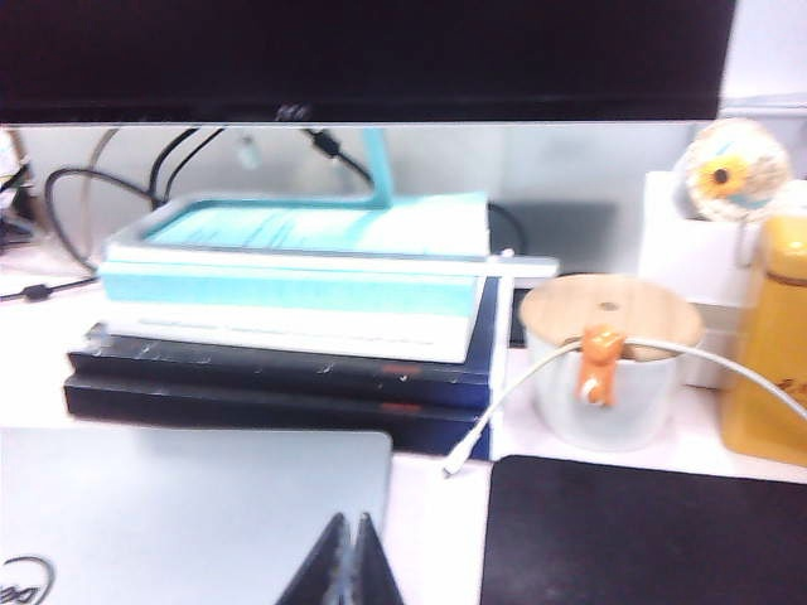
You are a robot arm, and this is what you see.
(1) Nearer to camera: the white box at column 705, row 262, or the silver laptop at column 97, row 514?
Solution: The silver laptop
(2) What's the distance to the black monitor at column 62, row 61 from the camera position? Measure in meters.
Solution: About 0.386 meters
